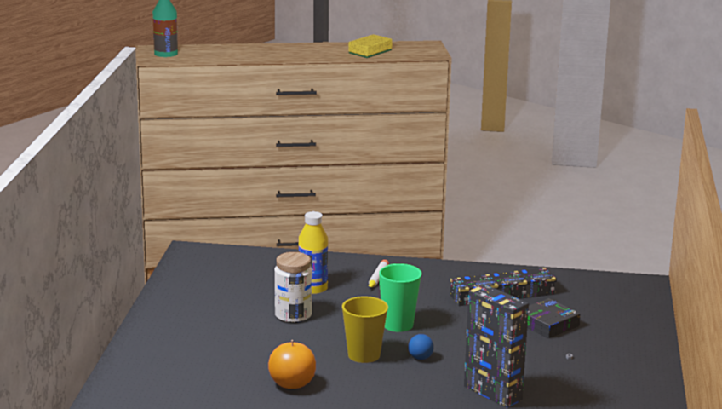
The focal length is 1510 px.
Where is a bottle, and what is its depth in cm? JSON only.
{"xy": [315, 250], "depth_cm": 275.9}
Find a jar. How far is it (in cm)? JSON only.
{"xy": [293, 287], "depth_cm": 264.8}
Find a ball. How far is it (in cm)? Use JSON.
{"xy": [421, 347], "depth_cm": 253.8}
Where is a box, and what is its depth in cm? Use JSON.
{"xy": [552, 318], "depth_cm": 265.8}
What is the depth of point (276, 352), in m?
2.445
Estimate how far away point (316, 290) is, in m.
2.790
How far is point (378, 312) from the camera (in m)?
2.568
